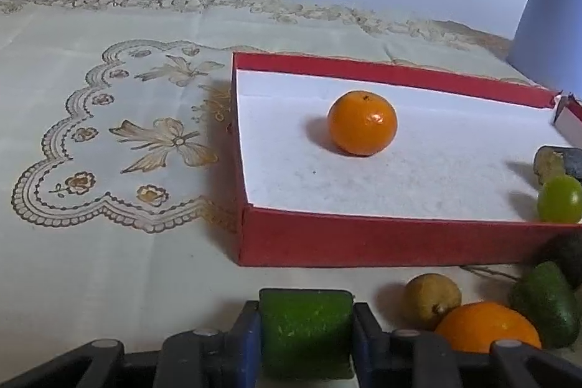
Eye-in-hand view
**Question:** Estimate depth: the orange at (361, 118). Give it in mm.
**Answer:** Approx. 281 mm.

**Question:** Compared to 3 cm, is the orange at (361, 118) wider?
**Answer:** Yes.

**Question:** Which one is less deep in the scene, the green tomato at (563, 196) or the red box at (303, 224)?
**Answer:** The red box.

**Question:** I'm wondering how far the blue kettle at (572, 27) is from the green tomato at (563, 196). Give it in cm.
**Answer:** Approx. 37 cm.

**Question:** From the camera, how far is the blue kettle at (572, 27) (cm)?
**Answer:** Approx. 49 cm.

